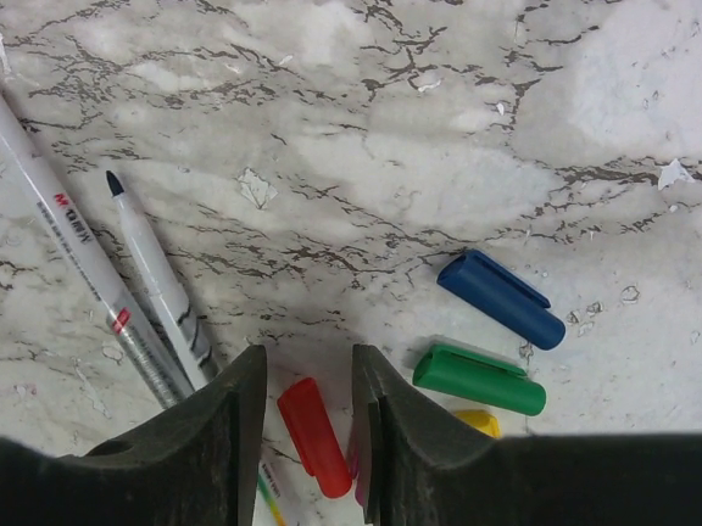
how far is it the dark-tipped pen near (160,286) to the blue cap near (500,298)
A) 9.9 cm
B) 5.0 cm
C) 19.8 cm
A) 9.9 cm
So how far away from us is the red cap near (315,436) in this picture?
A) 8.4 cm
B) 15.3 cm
B) 15.3 cm
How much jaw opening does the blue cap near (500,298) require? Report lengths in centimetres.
1.4 cm
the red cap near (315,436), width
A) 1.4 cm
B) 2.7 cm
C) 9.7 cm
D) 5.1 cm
A) 1.4 cm
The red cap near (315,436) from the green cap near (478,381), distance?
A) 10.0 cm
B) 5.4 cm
B) 5.4 cm
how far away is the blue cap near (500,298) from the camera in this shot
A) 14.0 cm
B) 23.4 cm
A) 14.0 cm
